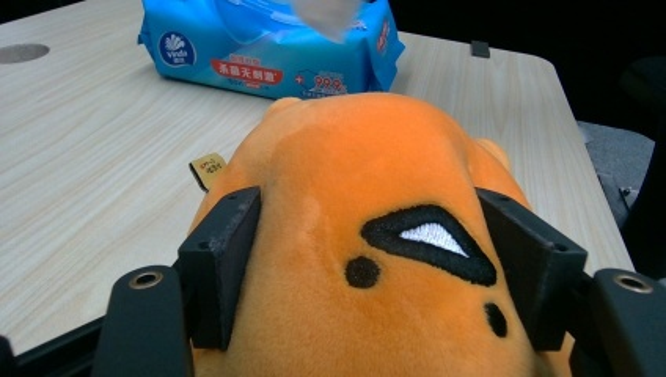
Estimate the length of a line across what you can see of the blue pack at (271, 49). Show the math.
Physical size ≈ 22.5 cm
Opposite edges: (146, 49), (402, 49)
Size in the image = 402 - 146 = 256 px
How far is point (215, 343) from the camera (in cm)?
7.1
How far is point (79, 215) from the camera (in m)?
0.18
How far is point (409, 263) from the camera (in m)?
0.07
